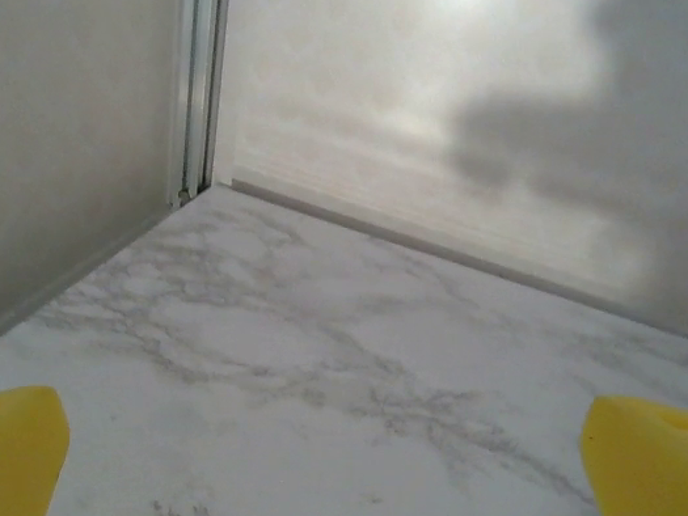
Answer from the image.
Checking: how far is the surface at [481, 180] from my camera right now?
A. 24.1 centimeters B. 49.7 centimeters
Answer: B
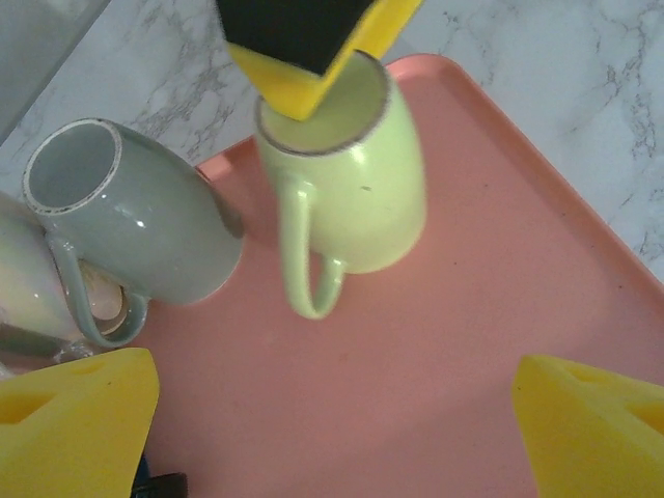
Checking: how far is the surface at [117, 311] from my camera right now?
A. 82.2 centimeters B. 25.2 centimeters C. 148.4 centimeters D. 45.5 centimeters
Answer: B
